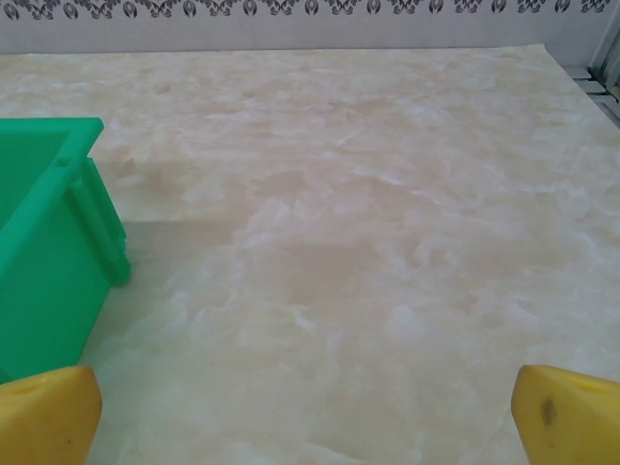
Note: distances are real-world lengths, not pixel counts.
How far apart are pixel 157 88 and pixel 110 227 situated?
221mm

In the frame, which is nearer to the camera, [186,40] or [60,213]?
[60,213]

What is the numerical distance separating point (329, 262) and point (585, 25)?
0.385 metres

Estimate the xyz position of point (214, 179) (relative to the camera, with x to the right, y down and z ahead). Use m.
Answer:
(-0.065, -0.036, 0.284)

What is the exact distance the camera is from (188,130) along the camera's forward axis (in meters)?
0.326

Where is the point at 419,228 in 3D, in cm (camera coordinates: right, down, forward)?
(6.5, -0.3, 24.9)

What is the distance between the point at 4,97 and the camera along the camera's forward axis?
1.213 feet

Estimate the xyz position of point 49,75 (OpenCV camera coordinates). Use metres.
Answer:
(-0.252, -0.152, 0.399)

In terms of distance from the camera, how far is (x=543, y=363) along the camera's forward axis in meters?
0.191

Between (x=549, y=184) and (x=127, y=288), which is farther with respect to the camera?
(x=549, y=184)

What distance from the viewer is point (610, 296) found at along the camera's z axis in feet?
0.699

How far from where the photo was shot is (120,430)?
0.170m

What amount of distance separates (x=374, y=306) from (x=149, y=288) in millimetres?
118

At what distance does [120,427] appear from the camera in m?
0.171

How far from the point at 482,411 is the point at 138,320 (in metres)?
0.163

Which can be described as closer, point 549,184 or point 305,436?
point 305,436

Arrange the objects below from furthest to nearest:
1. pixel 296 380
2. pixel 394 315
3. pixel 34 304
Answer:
pixel 394 315 > pixel 296 380 > pixel 34 304

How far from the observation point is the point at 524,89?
1.204 ft

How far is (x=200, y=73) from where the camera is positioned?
396 millimetres

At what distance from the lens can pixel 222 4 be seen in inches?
15.86

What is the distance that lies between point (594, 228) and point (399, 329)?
0.142 metres

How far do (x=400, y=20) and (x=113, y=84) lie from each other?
28.2 cm

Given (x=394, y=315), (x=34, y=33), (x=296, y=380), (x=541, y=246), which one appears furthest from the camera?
(x=34, y=33)
